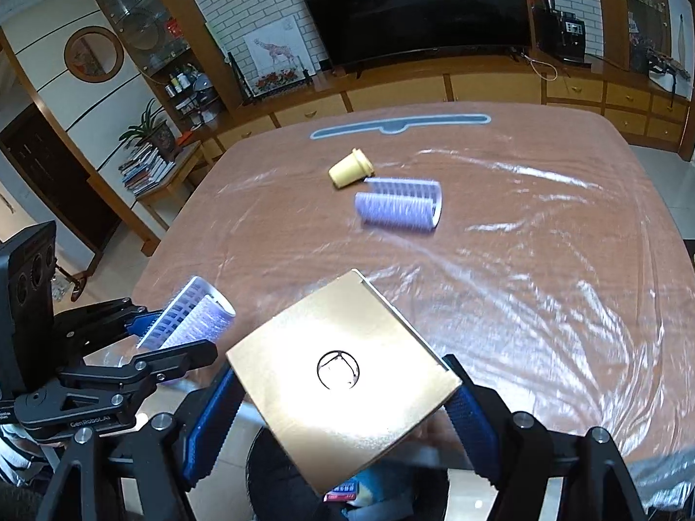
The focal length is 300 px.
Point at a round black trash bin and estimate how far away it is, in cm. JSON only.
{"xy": [280, 508], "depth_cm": 29.8}
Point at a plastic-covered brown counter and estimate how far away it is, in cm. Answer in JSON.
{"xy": [552, 275], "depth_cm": 19.1}
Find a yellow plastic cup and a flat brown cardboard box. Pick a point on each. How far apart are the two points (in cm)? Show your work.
Yellow plastic cup: at (351, 169), depth ~ 30.3 cm
Flat brown cardboard box: at (344, 377), depth ~ 8.9 cm
Gap across the image ~ 15.4 cm
Depth gap = 30.3 - 8.9 = 21.4 cm
Straight-line distance = sqrt(gap across the image**2 + depth gap**2) = sqrt(15.4**2 + 21.4**2) = 26.4 cm
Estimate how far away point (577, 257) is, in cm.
19.0
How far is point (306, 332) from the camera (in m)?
0.098
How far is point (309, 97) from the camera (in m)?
1.460
